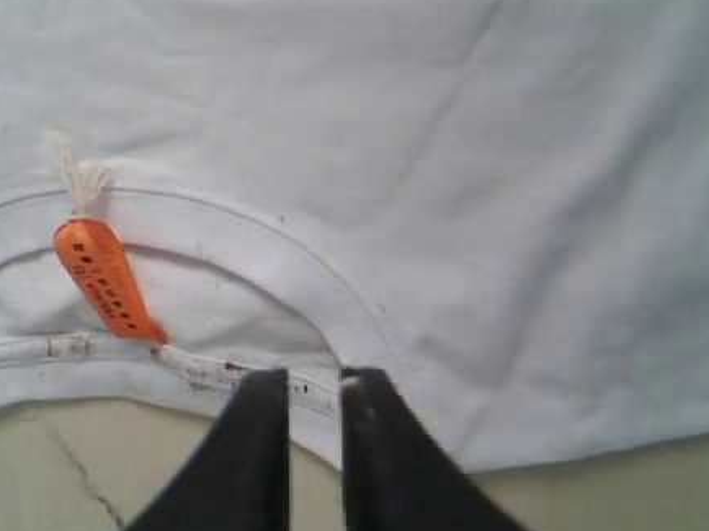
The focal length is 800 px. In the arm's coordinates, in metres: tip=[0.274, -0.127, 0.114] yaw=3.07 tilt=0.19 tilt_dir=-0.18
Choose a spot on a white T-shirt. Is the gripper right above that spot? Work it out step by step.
White T-shirt: at (438, 154)
Spot straight below the gripper: (391, 186)
Offset right in the picture: about 0.012 m
Offset up in the picture: about 0.010 m
Picture right, in the arm's axes = (cos(yaw), sin(yaw)) = (cos(3.07), sin(3.07)) = (-0.997, 0.072)
Picture up, in the arm's axes = (-sin(yaw), cos(yaw)) = (-0.072, -0.997)
Move = offset right * picture right + offset up * picture up = 0.012 * (-0.997, 0.072) + 0.010 * (-0.072, -0.997) = (-0.013, -0.009) m
Goal = tip + move = (0.274, -0.127) + (-0.013, -0.009) = (0.261, -0.136) m
Distance to move = sqrt((-0.013)^2 + (-0.009)^2) = 0.016 m
Lined up (within 0.02 m)? 0.016 < 0.02, so yes
